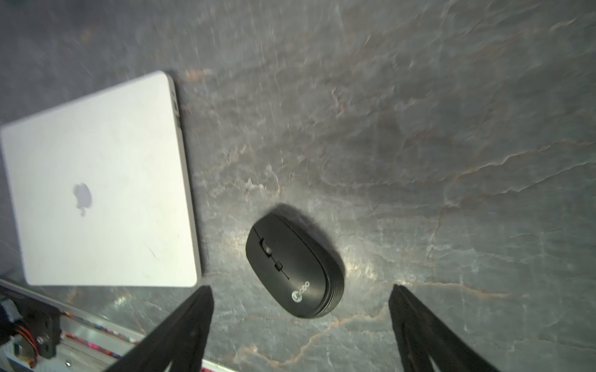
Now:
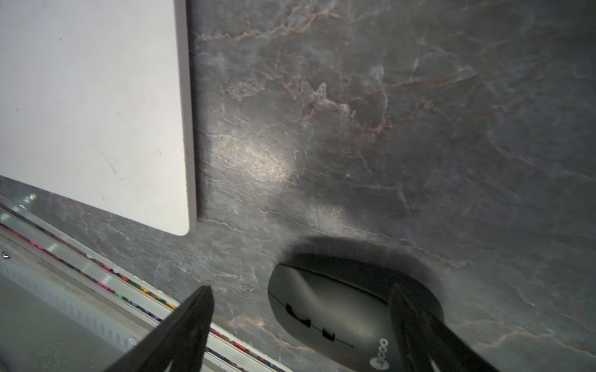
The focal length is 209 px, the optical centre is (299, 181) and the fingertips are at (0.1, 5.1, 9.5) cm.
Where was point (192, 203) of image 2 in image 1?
[197, 261]
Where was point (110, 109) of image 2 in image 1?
[152, 220]
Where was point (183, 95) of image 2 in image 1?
[187, 201]
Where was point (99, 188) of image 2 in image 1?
[144, 271]
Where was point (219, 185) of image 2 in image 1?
[212, 247]
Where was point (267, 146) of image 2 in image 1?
[232, 216]
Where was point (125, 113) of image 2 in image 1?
[160, 220]
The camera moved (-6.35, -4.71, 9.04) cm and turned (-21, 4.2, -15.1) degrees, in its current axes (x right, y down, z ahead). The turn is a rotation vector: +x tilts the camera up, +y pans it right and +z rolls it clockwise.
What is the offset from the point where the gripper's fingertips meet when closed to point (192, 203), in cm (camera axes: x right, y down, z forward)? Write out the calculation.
Match in image 1: (197, 261)
Lens distortion: small, but non-square pixels can throw off triangulation
Estimated depth ≈ 13.0 cm
Right of the camera = (x - centre x) * depth / focal length = (192 - 299) * 13.0 / 209 = -6.7 cm
Down from the camera = (y - centre y) * depth / focal length = (203 - 181) * 13.0 / 209 = 1.4 cm
Offset = (right, down, depth) - fingertips = (-6.7, 1.4, 13.0) - (0.1, 5.1, 9.5) = (-6.8, -3.7, 3.5) cm
Would closing now pinch that exact spot? no
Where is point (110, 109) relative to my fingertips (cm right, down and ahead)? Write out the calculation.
Match in image 1: (152, 220)
Lens distortion: small
With the camera's turn undone = (152, 220) rotated by (21, -4.2, 15.1) degrees = (127, 97)
Shift in x = 127 - 110 = 17 px
Pixels from centre = 127 - 299 = -172 px
Depth = (focal length * move right - pixels from centre * move ahead) / shift = (209 * (-6.35) - (-172) * 9.04) / 17 = (-1327.15 - (-1554.88)) / 17 = 227.73 / 17 = 13.4 cm
Right of the camera ≈ -12.2 cm
Down from the camera ≈ -4.3 cm
Offset = (right, down, depth) - fingertips = (-12.2, -4.3, 13.4) - (0.1, 5.1, 9.5) = (-12.3, -9.4, 3.9) cm
Would closing now pinch that exact spot? no
